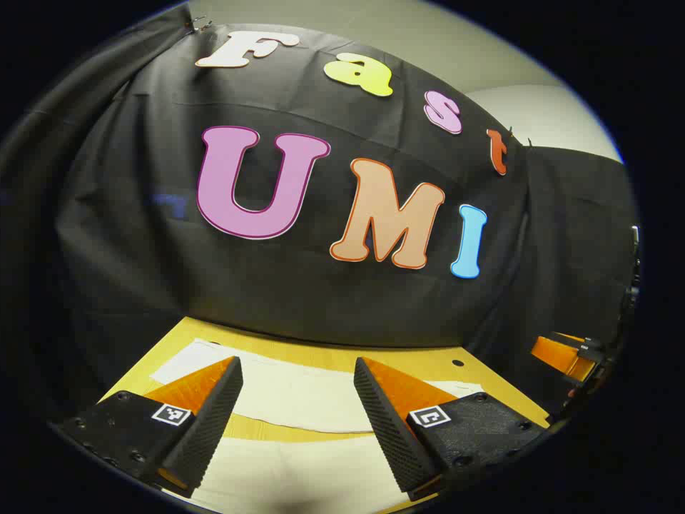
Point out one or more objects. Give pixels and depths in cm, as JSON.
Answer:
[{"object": "yellow wooden table", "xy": [303, 355], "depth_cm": 57.2}]

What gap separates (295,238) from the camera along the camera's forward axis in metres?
0.544

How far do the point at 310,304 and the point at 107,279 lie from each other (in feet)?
2.004

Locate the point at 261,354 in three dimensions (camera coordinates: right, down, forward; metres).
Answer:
(-0.199, 0.287, 0.511)

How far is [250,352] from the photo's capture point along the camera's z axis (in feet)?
1.659

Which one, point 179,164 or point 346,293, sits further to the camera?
point 346,293

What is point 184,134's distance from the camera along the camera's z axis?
39.0cm

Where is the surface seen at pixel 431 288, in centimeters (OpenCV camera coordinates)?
(29.0, 11.3, 69.3)

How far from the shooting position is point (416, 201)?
1.949 ft

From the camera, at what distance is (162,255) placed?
0.470 m

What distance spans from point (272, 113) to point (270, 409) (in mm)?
744

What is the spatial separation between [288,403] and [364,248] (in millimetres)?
453

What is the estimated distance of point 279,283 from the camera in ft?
1.862

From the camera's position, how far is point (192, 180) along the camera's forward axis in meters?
0.438

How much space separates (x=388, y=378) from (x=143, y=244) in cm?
65.1

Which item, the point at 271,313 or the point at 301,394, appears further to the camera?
the point at 271,313

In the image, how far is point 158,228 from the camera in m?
0.444
